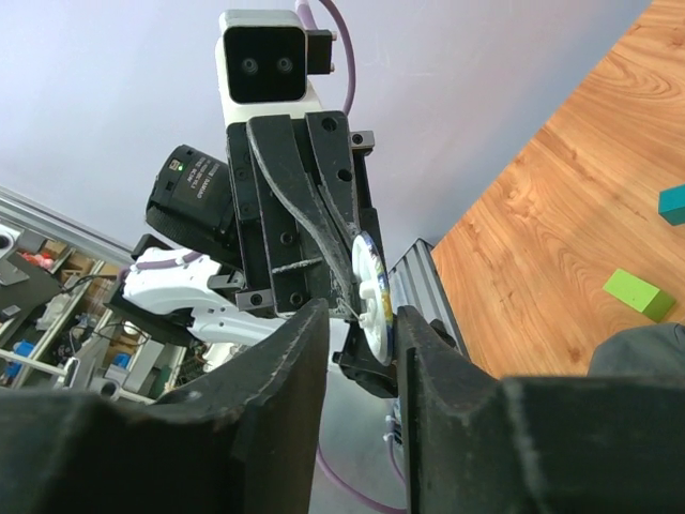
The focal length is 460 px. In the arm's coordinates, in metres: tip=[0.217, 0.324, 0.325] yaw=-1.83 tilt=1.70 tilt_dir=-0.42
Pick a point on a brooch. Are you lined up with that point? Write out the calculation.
Brooch: pixel (370, 288)
Going straight down, the gripper lands at: (368, 313)
Error right in the image ~ 0.006 m
Error up in the image ~ 0.004 m
Image right, in the arm's axes = (cos(yaw), sin(yaw)) = (cos(-1.83), sin(-1.83)) = (-0.256, -0.967)
Image up, in the arm's axes = (-sin(yaw), cos(yaw)) = (0.967, -0.256)
Move = error right * image right + error up * image up = 0.006 * (-0.256, -0.967) + 0.004 * (0.967, -0.256) = (0.002, -0.007) m
New position = tip + move = (0.217, 0.324) + (0.002, -0.007) = (0.219, 0.317) m
Length of the move = sqrt(0.002**2 + (-0.007)**2) = 0.007 m
Lined up (within 0.02 m)? 0.007 < 0.02, so yes
